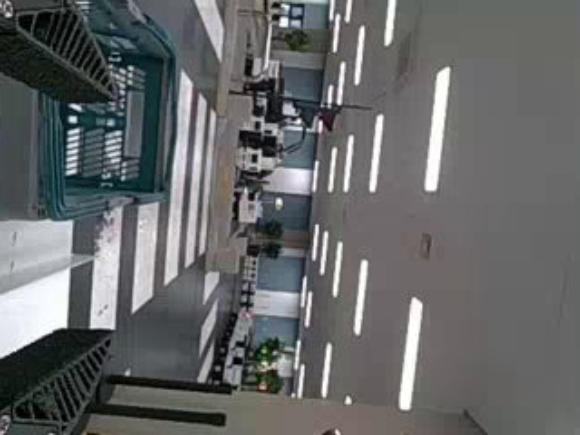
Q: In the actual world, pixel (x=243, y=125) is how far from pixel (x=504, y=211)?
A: 703 centimeters
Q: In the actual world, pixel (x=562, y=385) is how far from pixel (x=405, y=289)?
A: 251 centimeters
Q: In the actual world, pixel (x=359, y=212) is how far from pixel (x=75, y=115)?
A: 724 centimeters
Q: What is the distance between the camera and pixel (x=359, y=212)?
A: 757 centimeters
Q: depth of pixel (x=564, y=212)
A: 232 centimeters
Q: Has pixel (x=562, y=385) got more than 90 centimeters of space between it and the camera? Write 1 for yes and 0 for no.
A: 1
